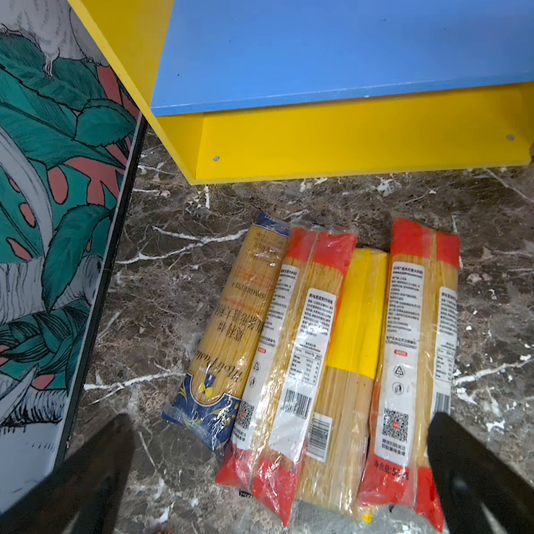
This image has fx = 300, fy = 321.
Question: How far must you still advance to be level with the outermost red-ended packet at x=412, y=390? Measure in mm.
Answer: 148 mm

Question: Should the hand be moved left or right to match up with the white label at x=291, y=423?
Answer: Right

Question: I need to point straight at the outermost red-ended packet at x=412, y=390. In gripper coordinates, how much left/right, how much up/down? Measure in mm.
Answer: Right: 133 mm, down: 156 mm

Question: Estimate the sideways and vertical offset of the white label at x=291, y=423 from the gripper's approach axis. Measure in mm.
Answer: Right: 13 mm, down: 190 mm

